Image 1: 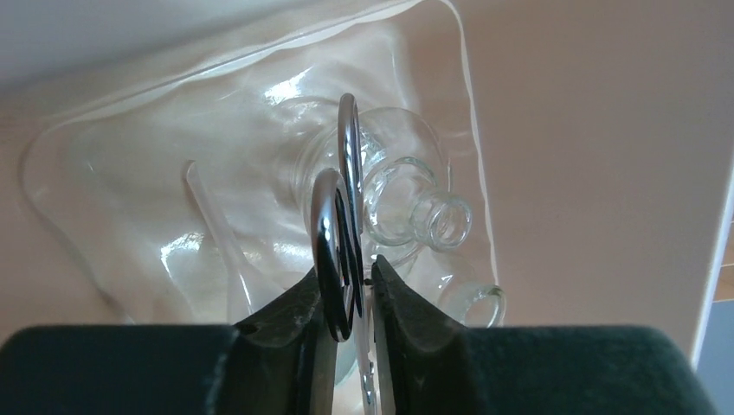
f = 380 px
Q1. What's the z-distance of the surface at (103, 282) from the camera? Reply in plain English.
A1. 15.2cm, roughly.

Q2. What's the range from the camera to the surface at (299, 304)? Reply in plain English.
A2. 8.9cm or so.

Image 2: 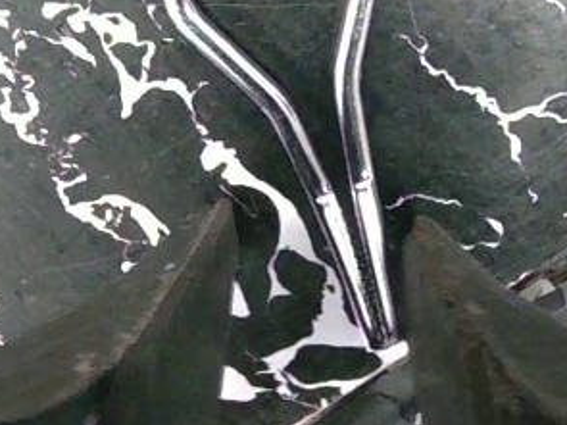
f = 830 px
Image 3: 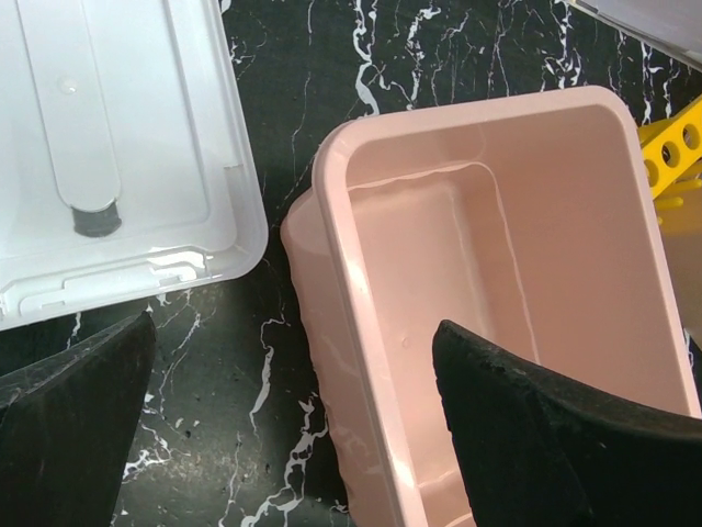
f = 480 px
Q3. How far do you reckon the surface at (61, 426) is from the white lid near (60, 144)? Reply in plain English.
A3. 26.2cm or so.

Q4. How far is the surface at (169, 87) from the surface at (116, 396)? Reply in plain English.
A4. My estimate is 26.8cm.

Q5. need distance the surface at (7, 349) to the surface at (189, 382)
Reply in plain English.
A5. Best guess: 11.4cm.

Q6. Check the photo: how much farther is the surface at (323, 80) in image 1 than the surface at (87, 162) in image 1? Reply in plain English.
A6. The surface at (323, 80) in image 1 is farther by 3.6cm.

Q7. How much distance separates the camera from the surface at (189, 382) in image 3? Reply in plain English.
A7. I'd say 31.5cm.

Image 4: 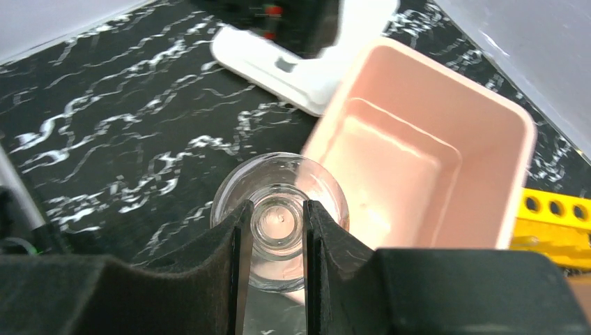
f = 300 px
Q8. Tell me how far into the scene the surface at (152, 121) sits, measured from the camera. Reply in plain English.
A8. Maybe 42.4cm.

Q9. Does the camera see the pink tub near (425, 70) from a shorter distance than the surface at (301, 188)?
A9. nope

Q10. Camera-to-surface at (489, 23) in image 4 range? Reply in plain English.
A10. It's roughly 53.1cm from the lens.

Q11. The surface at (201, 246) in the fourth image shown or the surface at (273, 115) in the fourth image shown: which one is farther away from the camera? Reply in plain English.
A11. The surface at (273, 115) in the fourth image shown, I'd say.

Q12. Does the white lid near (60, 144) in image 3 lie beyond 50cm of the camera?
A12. nope

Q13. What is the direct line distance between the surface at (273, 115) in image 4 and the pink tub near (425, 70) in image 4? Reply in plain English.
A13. The distance is about 21.4cm.

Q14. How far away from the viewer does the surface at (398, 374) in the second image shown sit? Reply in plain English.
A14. About 17.2cm.

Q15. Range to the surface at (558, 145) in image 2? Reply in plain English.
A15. About 14.5cm.

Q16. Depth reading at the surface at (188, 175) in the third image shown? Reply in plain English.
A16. That's 32.0cm.

